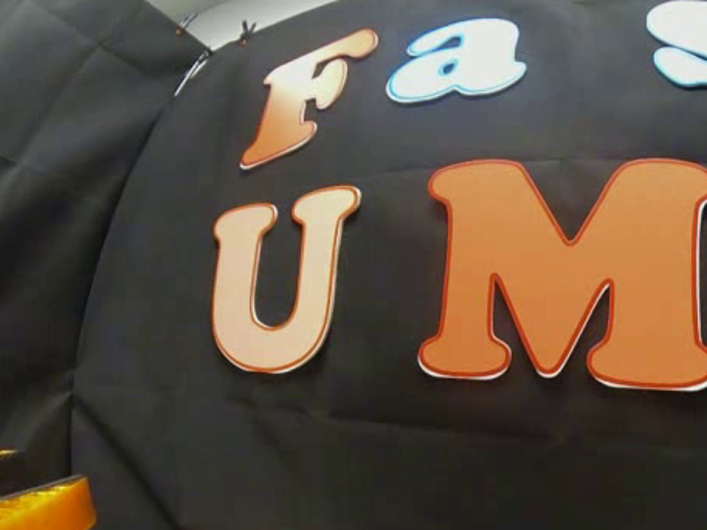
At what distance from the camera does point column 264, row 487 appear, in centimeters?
69.6
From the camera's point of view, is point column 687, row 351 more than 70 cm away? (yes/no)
no
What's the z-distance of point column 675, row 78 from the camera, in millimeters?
566
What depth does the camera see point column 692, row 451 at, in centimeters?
40.4
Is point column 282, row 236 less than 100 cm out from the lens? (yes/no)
yes
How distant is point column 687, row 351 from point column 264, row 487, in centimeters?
63.6
